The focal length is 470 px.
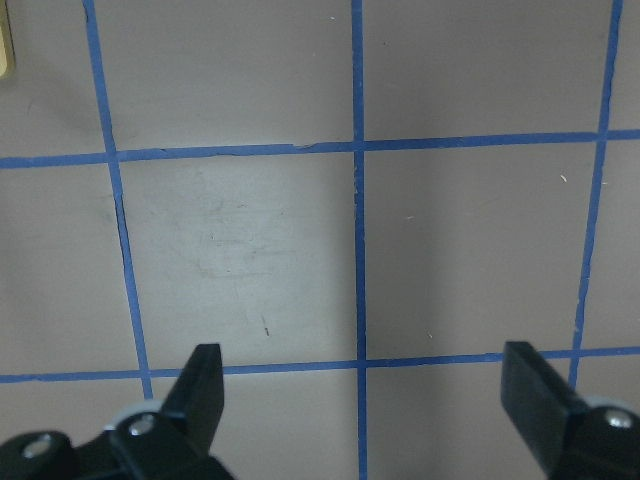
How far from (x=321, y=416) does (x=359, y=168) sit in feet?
0.936

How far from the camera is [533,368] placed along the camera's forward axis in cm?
12.4

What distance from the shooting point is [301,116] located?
17.56 inches

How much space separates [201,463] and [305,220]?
39.8cm

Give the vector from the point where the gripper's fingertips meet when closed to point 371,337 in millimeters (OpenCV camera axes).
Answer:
(36, 69, 351)

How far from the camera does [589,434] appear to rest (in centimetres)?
9.5

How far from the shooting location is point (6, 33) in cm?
41.6

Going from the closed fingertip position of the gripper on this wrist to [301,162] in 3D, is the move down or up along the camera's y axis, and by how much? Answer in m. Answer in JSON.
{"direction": "up", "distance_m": 0.113}

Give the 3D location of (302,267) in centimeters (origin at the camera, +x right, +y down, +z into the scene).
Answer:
(-2.7, 3.0, 48.7)

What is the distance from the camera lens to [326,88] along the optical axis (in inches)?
17.31

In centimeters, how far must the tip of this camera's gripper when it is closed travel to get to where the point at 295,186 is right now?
32.1

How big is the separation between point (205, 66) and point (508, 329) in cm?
41.2

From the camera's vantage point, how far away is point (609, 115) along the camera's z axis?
0.452 meters

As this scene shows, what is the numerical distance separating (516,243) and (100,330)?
449mm

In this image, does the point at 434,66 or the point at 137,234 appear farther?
the point at 137,234

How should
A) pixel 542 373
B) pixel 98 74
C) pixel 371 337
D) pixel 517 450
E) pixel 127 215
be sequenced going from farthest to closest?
1. pixel 517 450
2. pixel 371 337
3. pixel 127 215
4. pixel 98 74
5. pixel 542 373

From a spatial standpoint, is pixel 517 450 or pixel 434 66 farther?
pixel 517 450

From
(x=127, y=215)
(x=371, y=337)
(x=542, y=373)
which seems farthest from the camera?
(x=371, y=337)

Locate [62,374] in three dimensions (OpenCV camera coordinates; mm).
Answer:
(-293, 150, 513)

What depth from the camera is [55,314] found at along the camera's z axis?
0.494 metres

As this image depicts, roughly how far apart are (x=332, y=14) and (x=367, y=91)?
2.93 inches

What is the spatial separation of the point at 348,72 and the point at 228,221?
186mm

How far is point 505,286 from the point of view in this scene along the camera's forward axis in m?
0.497

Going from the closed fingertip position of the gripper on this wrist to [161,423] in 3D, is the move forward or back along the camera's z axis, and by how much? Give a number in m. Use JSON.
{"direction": "back", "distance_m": 0.059}

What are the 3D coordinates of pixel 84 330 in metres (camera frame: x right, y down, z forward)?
(-0.261, 0.099, 0.500)

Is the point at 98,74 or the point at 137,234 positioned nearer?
the point at 98,74

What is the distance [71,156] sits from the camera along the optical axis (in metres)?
0.451
